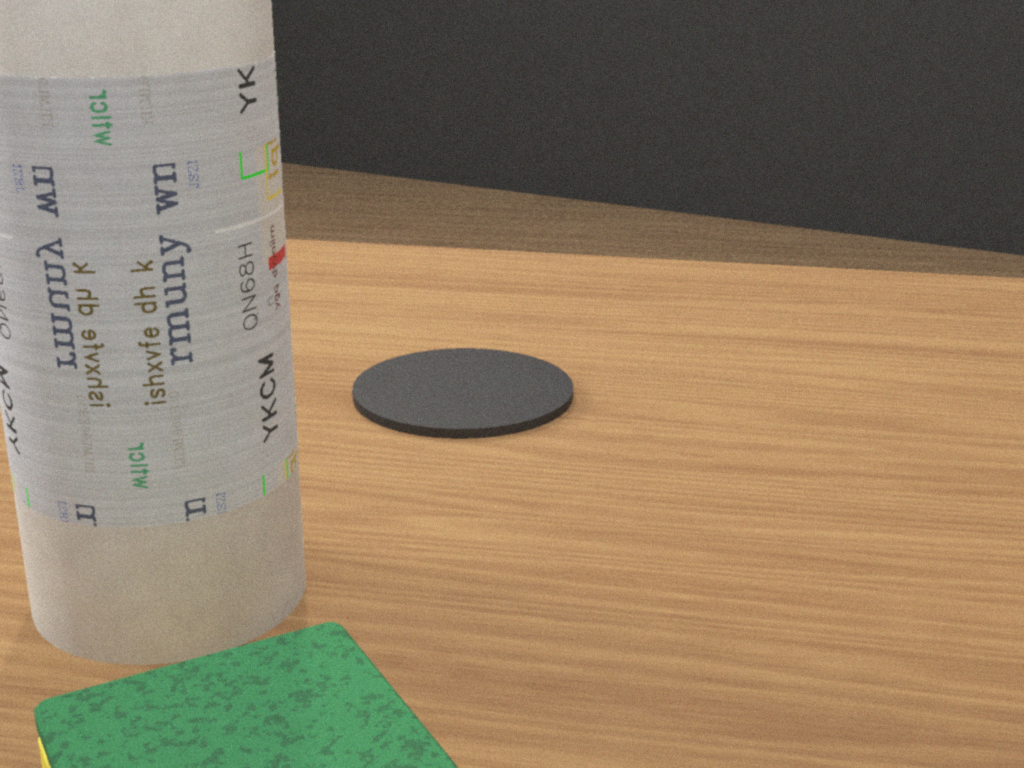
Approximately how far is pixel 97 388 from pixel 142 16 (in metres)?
0.09

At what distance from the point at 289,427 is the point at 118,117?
9.7 cm

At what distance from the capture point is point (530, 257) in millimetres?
704

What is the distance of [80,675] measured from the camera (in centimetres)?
33.8

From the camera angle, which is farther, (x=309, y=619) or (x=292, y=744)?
(x=309, y=619)

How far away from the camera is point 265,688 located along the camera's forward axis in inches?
10.81

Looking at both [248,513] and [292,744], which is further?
[248,513]

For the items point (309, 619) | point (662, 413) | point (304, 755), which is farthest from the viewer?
point (662, 413)

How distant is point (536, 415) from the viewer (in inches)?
19.28

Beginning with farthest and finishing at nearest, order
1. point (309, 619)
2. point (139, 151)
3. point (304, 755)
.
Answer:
point (309, 619) → point (139, 151) → point (304, 755)

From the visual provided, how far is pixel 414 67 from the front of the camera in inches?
154.71

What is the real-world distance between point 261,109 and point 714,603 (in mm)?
182

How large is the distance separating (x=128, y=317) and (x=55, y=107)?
1.97 inches

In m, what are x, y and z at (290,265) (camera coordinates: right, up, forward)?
(-0.116, 0.062, 0.688)

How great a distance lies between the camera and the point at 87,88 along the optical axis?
289mm

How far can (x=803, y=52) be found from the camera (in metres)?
3.37

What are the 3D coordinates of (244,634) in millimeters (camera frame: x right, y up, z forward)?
(-71, -67, 351)

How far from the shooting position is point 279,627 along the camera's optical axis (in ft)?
1.18

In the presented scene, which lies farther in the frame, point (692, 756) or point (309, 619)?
point (309, 619)

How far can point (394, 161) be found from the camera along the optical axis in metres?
4.07

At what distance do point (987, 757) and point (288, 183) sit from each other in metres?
3.83

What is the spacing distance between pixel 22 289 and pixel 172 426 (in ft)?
0.15

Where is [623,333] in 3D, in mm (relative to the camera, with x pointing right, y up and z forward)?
(50, 23, 589)
